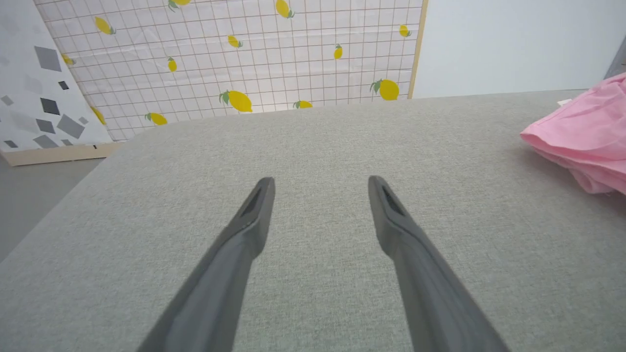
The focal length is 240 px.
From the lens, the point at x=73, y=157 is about 104.0 cm away.
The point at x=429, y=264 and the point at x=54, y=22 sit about 121.0 cm from each other.
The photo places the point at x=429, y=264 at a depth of 6.6 cm.
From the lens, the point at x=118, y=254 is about 21.1 cm away.
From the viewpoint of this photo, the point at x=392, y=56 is 87.8 cm away.
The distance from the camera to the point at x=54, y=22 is 73.0 cm.
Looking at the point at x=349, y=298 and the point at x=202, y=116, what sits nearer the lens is the point at x=349, y=298.
